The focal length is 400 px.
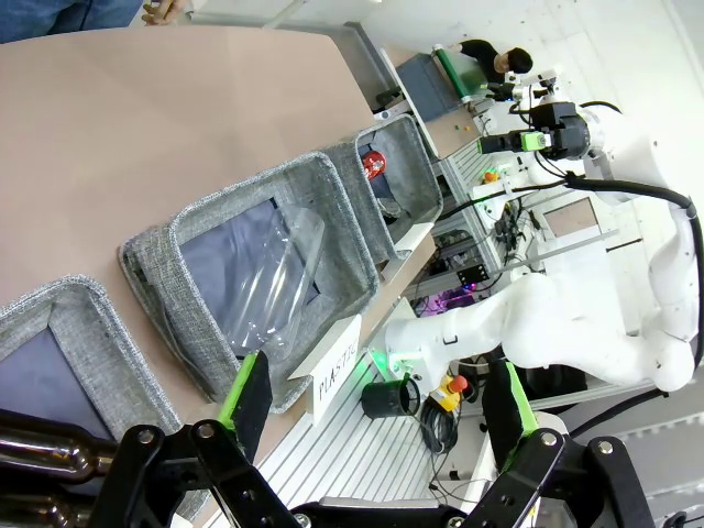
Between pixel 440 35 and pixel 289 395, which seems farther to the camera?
pixel 440 35

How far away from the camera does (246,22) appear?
1.97 m

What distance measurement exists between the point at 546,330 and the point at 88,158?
0.78m

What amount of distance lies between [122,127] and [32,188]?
0.14m

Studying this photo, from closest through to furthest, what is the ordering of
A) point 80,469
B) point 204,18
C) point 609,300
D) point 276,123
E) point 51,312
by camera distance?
point 80,469
point 51,312
point 276,123
point 204,18
point 609,300

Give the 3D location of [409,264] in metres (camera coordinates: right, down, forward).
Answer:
(0.125, -0.011, 0.854)

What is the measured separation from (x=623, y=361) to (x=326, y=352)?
56.6 centimetres

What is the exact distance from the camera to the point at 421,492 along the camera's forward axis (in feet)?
3.00

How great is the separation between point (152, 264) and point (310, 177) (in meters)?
0.27

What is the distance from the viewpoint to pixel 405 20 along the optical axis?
108.93 inches

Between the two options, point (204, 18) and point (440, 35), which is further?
point (440, 35)

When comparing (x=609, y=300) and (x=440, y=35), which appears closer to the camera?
(x=609, y=300)

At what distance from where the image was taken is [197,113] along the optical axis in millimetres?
509

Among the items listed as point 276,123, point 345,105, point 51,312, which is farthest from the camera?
point 345,105

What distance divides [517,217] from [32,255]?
90.81 inches

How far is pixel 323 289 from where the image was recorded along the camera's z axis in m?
0.60

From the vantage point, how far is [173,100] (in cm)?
48.0

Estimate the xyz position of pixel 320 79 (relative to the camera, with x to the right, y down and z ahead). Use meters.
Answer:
(-0.067, -0.406, 0.786)

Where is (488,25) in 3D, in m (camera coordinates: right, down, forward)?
(1.026, -1.826, 2.479)

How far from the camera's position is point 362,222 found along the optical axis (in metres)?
0.64

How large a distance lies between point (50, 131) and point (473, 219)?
1.67m

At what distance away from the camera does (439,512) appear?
79mm

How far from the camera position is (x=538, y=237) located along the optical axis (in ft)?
7.53
